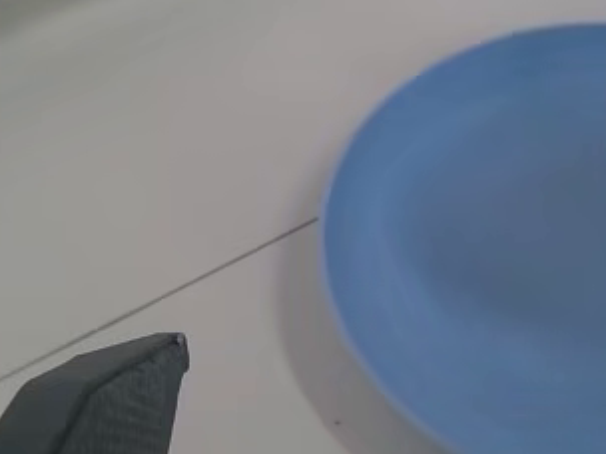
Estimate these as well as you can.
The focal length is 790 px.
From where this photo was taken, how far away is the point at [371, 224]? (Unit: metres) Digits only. 0.268
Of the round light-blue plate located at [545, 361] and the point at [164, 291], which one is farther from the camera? point at [164, 291]
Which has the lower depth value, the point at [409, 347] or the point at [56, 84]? point at [409, 347]
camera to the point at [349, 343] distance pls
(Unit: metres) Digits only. 0.219
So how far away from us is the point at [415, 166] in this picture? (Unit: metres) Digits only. 0.285
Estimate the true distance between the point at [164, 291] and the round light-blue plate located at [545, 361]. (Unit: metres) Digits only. 0.129
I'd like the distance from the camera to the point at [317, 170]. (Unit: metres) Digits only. 0.299
